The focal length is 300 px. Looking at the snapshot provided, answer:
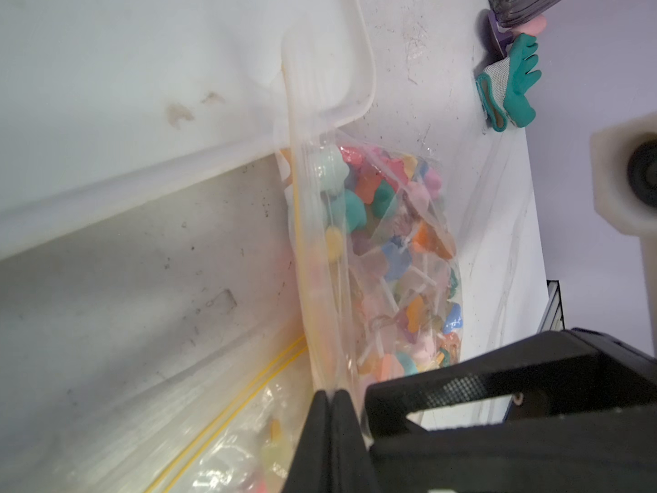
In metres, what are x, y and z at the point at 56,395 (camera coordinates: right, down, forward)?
(-0.080, 0.041, 0.092)

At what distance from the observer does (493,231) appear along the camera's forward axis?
364 mm

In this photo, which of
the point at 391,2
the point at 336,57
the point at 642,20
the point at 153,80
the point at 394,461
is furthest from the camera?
the point at 642,20

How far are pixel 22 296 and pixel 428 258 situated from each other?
18.4cm

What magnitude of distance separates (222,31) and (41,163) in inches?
3.17

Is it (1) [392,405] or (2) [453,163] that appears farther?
(2) [453,163]

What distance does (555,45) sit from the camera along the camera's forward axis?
1.538 feet

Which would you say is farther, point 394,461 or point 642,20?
point 642,20

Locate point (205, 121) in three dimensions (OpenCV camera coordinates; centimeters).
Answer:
(-4.8, -4.6, 11.9)

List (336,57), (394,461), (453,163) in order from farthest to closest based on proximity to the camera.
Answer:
(453,163)
(336,57)
(394,461)

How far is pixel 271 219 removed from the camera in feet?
0.471

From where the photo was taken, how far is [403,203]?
184mm

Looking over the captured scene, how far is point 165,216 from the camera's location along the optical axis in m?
0.112

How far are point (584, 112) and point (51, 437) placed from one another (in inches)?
26.30

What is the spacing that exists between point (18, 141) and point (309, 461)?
0.357 ft

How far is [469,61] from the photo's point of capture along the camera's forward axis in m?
0.330

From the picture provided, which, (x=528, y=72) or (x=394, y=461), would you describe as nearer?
(x=394, y=461)

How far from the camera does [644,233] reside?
8.9 centimetres

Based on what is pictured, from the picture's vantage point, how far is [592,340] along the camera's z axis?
0.379 ft

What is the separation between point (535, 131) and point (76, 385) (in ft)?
2.120

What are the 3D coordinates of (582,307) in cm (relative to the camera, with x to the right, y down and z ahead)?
(48.0, 10.8, 57.1)

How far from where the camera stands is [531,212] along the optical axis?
0.491 m

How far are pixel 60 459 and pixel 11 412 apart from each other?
0.019 m
